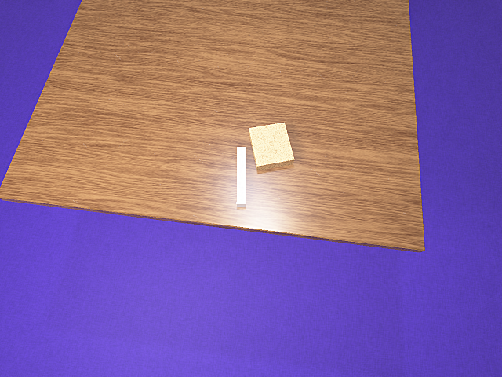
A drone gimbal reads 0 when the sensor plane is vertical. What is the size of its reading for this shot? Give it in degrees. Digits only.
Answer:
69
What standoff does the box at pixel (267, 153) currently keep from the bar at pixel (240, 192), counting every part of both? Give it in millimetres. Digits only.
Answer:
18
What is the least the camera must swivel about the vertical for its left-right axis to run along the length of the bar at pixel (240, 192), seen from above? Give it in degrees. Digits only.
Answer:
90
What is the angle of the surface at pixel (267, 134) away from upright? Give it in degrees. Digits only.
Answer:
90
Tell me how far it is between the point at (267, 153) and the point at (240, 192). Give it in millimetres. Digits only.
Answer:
123
